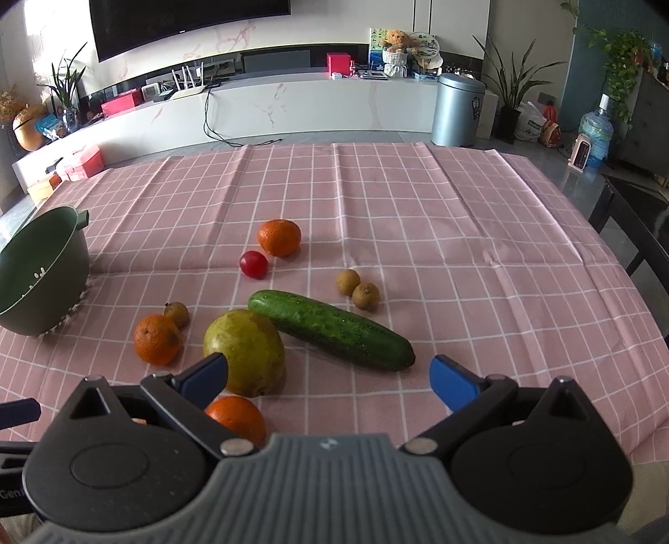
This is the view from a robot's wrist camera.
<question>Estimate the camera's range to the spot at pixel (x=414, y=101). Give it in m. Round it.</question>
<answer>1.48 m</answer>
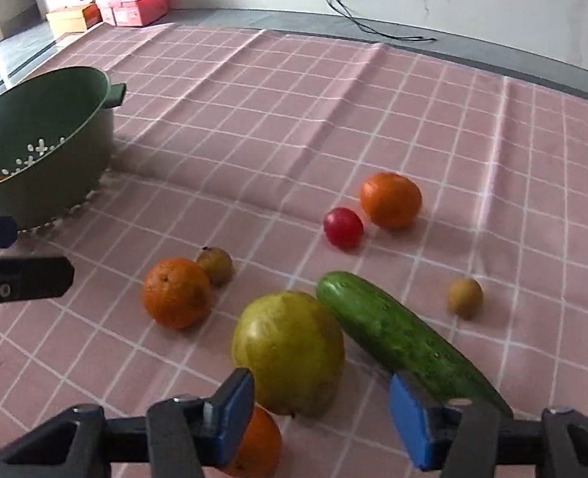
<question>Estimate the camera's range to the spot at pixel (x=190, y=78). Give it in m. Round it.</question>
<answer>0.55 m</answer>
